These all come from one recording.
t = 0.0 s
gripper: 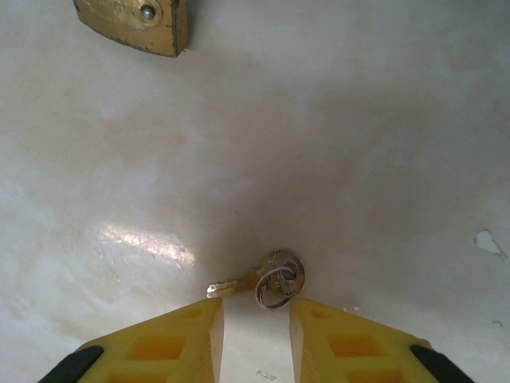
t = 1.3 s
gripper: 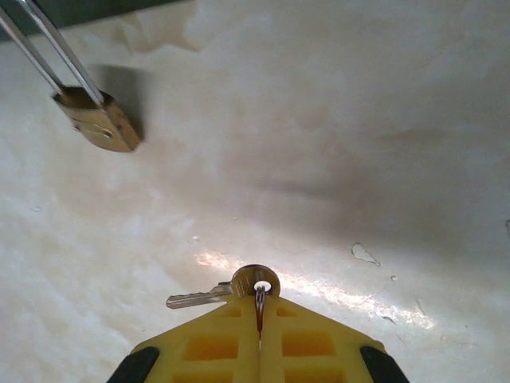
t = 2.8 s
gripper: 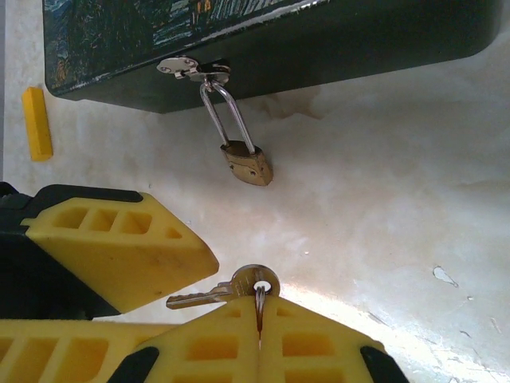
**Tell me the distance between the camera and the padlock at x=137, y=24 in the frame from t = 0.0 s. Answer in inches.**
3.1 inches

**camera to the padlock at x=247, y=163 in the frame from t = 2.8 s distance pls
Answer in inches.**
7.5 inches

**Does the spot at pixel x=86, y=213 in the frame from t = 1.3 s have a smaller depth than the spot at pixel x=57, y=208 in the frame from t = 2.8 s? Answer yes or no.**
No

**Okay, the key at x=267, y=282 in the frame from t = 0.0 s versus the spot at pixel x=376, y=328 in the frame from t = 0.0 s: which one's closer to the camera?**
The spot at pixel x=376, y=328 in the frame from t = 0.0 s

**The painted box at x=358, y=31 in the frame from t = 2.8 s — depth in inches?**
4.5 inches

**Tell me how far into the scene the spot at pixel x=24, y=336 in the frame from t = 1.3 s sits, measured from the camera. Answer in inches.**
8.2 inches

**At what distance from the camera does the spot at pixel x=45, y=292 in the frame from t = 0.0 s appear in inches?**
4.4 inches

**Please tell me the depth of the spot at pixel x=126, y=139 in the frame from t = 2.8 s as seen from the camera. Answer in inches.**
11.8 inches

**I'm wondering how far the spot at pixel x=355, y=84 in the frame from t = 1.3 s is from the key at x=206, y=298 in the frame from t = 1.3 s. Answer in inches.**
3.8 inches

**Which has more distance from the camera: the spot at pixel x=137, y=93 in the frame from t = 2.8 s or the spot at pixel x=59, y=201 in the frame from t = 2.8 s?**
The spot at pixel x=137, y=93 in the frame from t = 2.8 s

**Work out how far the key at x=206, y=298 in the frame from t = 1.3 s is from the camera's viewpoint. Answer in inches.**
4.7 inches

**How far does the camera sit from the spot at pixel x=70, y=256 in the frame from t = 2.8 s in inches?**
4.3 inches

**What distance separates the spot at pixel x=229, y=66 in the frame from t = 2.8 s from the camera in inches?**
5.9 inches

